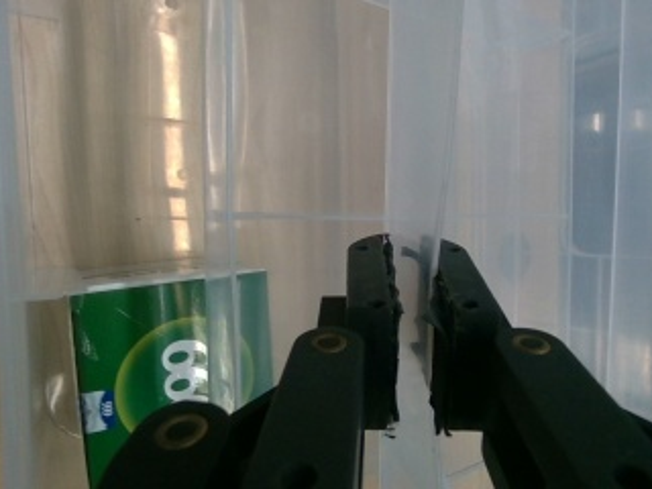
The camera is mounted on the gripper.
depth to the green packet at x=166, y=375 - 7.1 inches
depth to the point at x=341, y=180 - 11.6 inches
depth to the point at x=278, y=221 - 11.0 inches
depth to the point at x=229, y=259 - 10.5 inches
